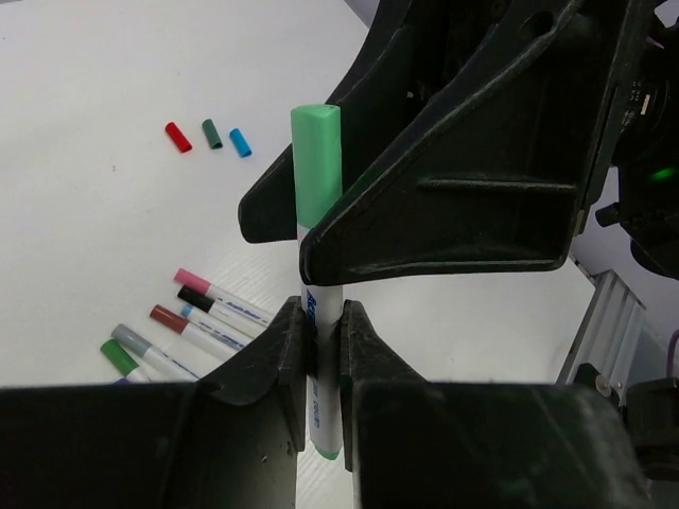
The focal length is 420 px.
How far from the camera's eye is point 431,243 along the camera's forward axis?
11.5 centimetres

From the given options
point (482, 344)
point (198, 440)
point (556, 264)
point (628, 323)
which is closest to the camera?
point (198, 440)

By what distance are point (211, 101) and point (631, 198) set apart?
403 mm

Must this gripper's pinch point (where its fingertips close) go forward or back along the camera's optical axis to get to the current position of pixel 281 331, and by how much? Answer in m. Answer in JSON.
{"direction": "back", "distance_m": 0.041}

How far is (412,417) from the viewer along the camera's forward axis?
0.032 meters

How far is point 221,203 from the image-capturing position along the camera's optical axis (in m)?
0.409

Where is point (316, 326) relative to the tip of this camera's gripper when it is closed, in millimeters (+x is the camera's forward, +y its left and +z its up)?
(-29, 2, -3)

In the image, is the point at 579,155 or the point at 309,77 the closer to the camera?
the point at 579,155

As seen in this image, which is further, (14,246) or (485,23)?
(14,246)

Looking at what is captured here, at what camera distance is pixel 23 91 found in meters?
0.361

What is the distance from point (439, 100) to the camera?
10.6 centimetres

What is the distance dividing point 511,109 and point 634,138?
9.8 cm

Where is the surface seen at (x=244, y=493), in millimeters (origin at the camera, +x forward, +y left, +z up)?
(54, 13, -31)

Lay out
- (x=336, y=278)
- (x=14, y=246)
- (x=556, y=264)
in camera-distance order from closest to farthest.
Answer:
(x=336, y=278) < (x=556, y=264) < (x=14, y=246)

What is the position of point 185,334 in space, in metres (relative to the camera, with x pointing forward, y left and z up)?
(0.346, 0.132, -0.062)

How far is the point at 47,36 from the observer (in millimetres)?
390

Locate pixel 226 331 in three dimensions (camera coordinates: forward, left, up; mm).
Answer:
(360, 101, -62)

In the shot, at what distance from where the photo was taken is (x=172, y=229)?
377mm

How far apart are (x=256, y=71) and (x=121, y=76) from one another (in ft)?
0.492

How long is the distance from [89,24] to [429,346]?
486mm

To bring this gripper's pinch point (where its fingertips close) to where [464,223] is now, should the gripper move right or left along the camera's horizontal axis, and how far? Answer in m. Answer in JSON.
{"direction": "right", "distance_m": 0.040}

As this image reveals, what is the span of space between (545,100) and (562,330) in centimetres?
54.2

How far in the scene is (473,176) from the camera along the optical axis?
0.371ft

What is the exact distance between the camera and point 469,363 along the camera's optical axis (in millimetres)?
477

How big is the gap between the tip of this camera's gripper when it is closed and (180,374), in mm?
232

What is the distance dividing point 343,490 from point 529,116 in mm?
105
